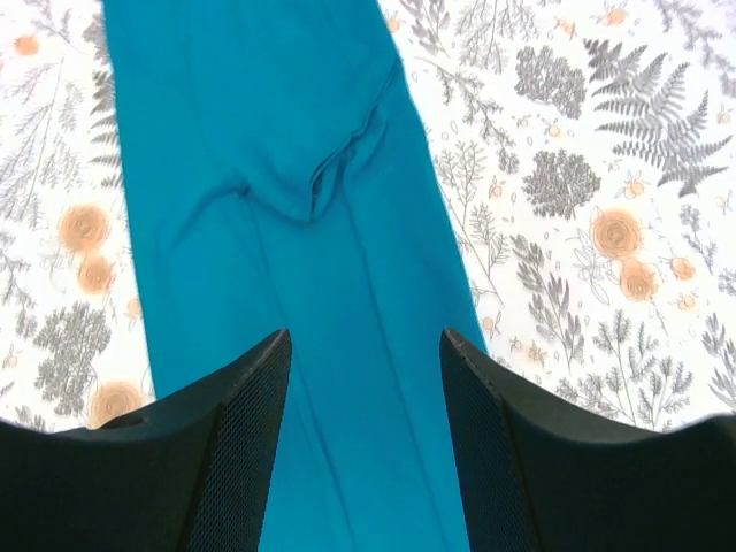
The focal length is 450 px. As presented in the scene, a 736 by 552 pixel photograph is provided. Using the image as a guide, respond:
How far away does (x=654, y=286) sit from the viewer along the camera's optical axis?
351mm

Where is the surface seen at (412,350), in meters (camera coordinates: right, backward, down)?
(0.033, -0.339, 0.052)

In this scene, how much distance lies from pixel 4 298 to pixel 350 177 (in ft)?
0.949

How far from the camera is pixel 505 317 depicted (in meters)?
0.348

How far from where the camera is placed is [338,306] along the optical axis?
1.133 feet

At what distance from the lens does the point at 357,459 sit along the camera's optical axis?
0.330 m

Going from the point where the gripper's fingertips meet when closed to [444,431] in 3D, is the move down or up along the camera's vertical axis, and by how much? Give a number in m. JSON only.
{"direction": "down", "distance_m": 0.091}

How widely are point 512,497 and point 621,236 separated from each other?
0.340 metres

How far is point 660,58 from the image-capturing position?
0.381 m

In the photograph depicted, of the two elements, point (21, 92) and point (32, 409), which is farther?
point (21, 92)

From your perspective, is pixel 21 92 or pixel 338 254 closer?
pixel 338 254

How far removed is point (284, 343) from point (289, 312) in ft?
0.669

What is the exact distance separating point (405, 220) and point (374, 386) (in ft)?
0.427

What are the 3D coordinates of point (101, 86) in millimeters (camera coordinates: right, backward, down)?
(-226, -379, -165)

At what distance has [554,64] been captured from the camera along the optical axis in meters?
0.380

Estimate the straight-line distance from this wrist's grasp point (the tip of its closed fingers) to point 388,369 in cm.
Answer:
19.6

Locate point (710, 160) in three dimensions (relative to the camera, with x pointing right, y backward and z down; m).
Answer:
(0.280, -0.367, -0.099)

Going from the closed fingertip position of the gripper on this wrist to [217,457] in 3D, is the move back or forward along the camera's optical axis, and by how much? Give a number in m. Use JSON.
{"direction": "back", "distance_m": 0.068}

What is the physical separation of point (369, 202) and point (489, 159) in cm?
10.5

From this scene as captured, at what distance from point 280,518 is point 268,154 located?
0.893 ft

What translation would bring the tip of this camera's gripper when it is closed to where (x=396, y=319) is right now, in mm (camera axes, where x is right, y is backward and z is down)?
(22, -193, 10)

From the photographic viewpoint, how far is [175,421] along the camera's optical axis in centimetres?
7.4

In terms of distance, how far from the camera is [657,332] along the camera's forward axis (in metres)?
0.345

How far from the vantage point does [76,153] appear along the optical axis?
370 millimetres
